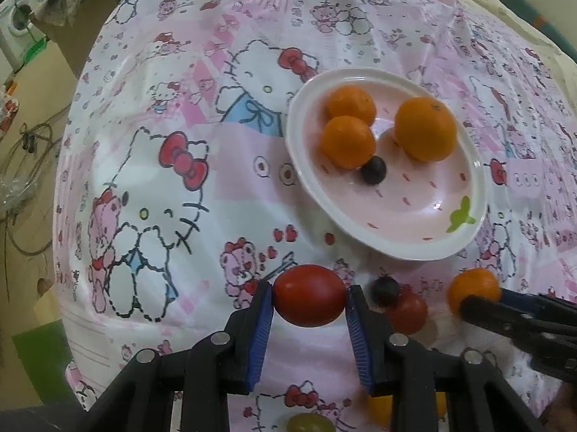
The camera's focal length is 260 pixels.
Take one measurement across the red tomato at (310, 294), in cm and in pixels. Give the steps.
Actual size ~ 3.1 cm
Edges: (310, 264), (310, 327)
Size in the image = 327 - 264 = 63 px
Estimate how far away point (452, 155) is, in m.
0.23
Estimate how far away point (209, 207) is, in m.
0.16
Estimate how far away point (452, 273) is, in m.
0.20
